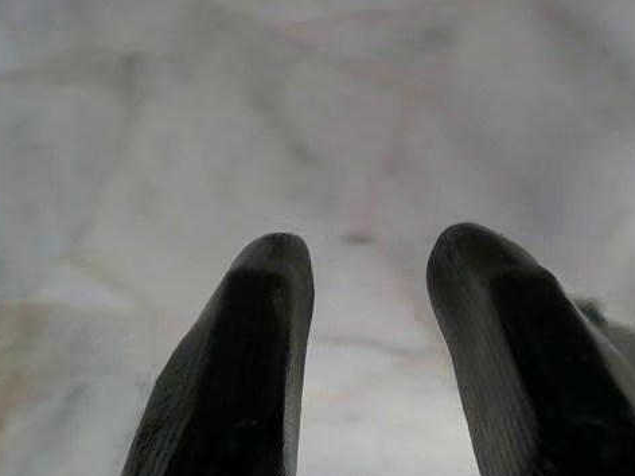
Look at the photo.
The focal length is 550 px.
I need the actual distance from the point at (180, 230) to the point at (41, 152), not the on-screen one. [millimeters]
248 millimeters.
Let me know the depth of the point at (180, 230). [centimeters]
76.4 centimeters.
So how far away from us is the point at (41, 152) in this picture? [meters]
0.805 meters.
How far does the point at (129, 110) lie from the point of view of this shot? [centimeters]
78.1 centimeters.
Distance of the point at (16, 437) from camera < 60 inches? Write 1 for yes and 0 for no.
1
